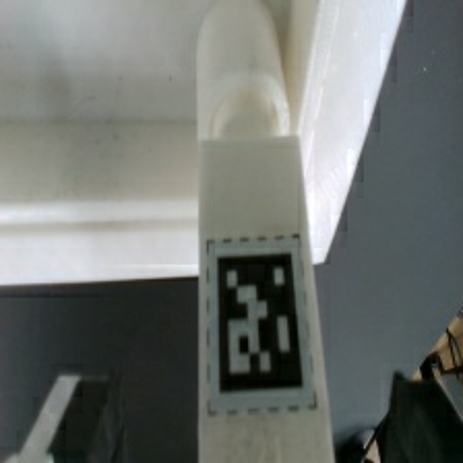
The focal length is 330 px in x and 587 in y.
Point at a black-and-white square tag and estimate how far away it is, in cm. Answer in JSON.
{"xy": [259, 354], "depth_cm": 8.1}
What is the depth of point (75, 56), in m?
0.125
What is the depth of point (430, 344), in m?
0.283
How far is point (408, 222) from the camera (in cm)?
19.9
